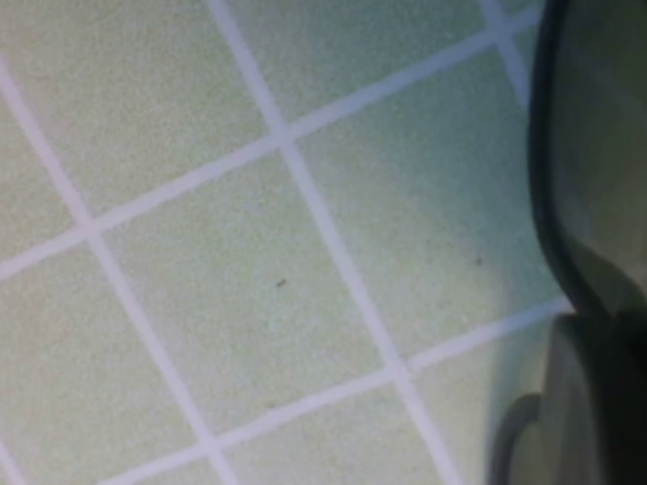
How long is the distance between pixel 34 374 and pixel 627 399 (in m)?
0.11

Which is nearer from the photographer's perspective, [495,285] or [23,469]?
[495,285]

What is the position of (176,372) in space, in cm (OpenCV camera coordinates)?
(-2.8, 2.4, 15.5)

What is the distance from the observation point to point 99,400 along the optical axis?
15.8 centimetres

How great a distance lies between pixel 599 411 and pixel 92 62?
0.10 metres

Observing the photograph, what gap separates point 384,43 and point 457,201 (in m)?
0.03

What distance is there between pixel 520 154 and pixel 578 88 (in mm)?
14

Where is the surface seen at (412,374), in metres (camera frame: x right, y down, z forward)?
(0.016, 0.024, 0.151)

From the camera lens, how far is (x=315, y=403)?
0.15 metres

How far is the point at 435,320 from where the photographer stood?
0.482ft

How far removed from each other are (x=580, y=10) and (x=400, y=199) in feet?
0.14

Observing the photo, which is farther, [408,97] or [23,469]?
[23,469]

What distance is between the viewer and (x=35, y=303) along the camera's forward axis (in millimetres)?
153

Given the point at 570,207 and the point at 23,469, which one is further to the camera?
the point at 23,469

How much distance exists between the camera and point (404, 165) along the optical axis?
0.14m

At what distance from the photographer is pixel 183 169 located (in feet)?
0.47

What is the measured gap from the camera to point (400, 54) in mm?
133

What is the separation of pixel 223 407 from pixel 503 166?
6.9 cm

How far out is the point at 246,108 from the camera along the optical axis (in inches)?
5.44

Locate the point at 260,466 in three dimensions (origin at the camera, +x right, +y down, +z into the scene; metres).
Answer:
(-0.012, 0.043, 0.160)

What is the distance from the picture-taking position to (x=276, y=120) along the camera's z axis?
13.8 cm
